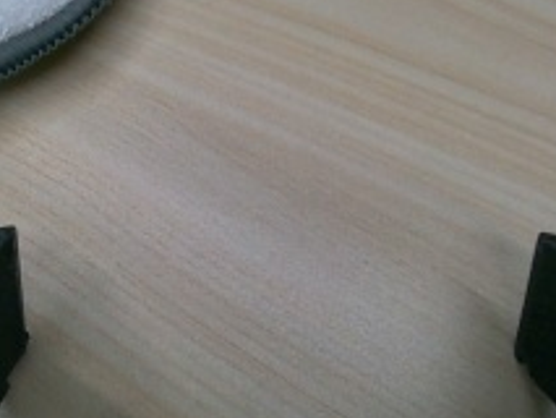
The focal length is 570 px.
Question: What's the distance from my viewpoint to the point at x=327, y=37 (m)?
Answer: 0.137 m or so.

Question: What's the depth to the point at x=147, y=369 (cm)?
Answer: Around 9.6 cm.

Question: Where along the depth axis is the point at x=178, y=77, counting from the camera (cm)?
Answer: That's 12.7 cm.

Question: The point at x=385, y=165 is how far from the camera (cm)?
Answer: 12.1 cm or so.

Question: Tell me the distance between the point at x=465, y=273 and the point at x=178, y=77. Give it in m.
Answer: Around 0.073 m.

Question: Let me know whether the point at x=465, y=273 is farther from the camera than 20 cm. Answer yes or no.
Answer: No

